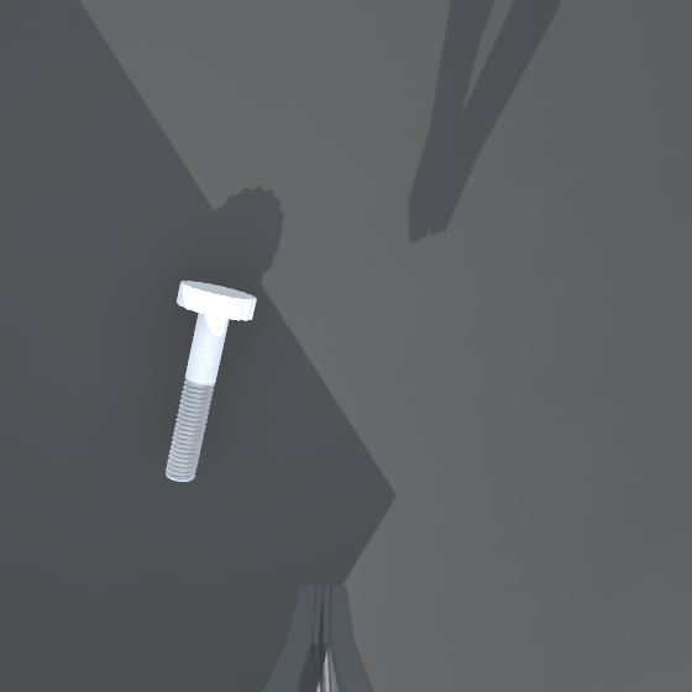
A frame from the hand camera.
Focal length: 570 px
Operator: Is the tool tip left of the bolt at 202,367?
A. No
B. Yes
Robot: A
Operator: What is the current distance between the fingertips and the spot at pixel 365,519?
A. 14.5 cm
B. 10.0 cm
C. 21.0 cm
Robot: B
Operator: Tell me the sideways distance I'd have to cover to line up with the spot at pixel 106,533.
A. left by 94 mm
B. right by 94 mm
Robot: A
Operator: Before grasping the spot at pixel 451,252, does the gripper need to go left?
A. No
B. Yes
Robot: A
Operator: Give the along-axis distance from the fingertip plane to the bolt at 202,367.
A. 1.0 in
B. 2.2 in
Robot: B
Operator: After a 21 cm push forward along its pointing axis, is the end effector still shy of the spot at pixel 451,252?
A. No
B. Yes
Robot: A
